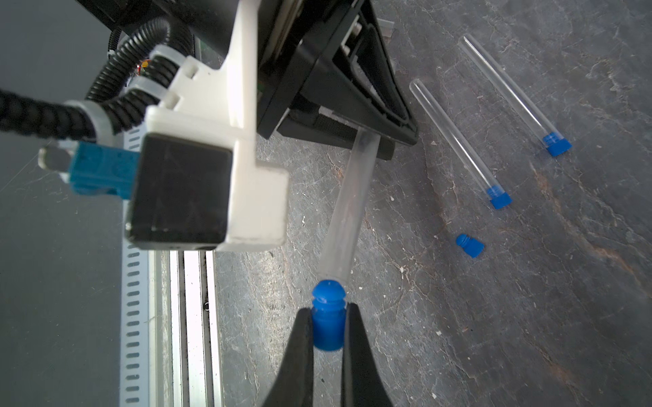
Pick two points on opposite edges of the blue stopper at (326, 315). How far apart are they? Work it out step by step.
Real size ~ 1.3 cm
Opposite edges: (312, 315), (345, 315)
Size in pixels = 345 - 312 = 33 px
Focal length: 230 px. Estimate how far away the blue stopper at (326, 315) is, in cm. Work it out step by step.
Distance = focal length * real size / size in pixels = 230 * 1.3 / 33 = 9.1 cm
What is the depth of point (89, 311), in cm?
29.5
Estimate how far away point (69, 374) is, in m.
0.285
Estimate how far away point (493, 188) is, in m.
0.232
